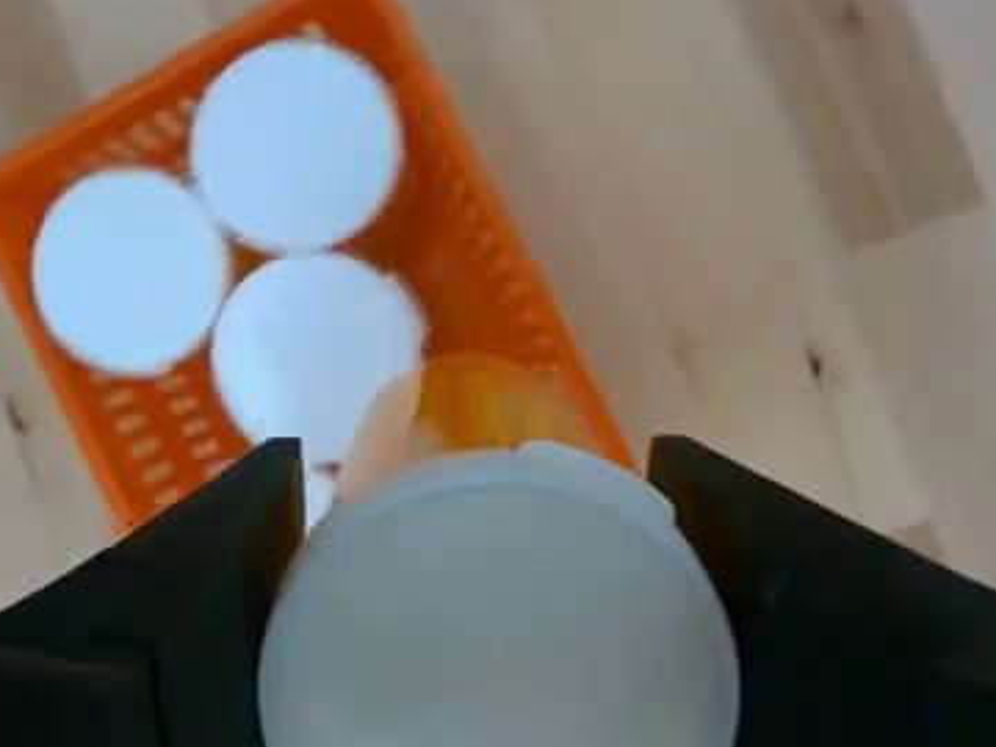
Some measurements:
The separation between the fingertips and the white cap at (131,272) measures 4.5 in.
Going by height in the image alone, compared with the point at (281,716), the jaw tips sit higher.
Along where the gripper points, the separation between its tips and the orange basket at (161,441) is 4.3 in.
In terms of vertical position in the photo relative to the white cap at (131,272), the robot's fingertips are further down.
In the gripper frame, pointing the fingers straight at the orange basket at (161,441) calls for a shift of 2.9 in to the left and 2.0 in down.
